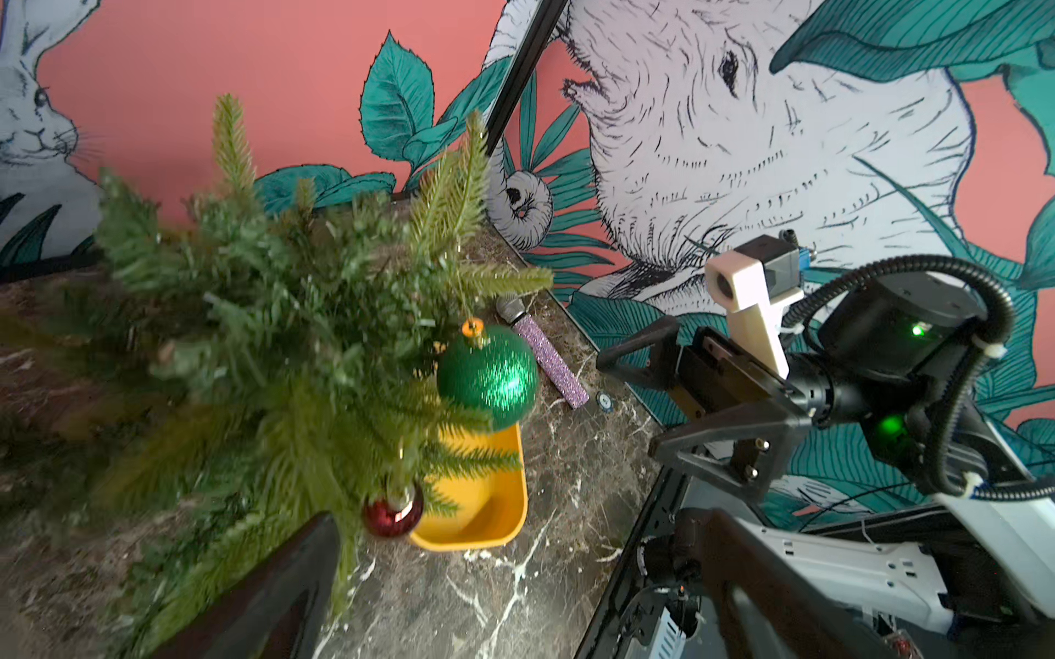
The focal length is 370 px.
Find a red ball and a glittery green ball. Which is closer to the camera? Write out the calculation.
Red ball: pixel (390, 518), depth ≈ 16.4 cm
Glittery green ball: pixel (489, 378), depth ≈ 19.0 cm
Compare the depths: 16.4 < 19.0
Answer: red ball
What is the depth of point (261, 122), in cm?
50.0
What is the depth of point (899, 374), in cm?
24.8
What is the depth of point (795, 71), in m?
0.505
